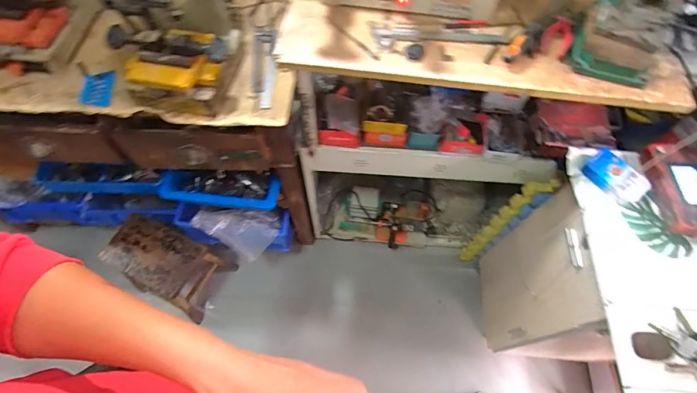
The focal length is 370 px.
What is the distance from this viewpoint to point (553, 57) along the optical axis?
23.51 inches

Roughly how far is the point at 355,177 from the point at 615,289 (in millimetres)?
769

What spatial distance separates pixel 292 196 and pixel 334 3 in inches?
21.30

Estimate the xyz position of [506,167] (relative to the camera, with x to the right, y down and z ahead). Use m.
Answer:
(0.375, -0.068, 0.872)

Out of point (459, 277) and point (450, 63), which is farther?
point (459, 277)

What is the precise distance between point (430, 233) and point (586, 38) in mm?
837

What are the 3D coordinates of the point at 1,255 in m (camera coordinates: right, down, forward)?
(-0.246, 0.041, 0.263)

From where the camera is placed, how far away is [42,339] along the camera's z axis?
0.257 meters

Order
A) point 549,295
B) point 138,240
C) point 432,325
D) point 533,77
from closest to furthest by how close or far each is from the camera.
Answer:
point 533,77 < point 549,295 < point 138,240 < point 432,325

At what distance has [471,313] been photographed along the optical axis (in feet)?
4.093

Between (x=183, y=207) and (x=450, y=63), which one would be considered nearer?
(x=450, y=63)

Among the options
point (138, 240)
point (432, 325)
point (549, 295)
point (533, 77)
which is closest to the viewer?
point (533, 77)

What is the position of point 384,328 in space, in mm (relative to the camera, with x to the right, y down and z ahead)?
(121, 450, 1260)

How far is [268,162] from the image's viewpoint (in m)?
0.837

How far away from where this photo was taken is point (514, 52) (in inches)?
22.70

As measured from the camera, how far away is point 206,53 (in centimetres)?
63.8

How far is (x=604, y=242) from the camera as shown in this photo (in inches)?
25.13

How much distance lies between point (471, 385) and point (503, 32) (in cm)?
100.5

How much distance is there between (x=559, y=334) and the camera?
0.758m

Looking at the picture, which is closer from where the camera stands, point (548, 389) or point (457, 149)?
point (457, 149)

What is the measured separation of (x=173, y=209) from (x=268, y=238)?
0.975 feet

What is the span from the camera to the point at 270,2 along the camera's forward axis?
0.861 metres

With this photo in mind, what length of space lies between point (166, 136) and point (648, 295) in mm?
916
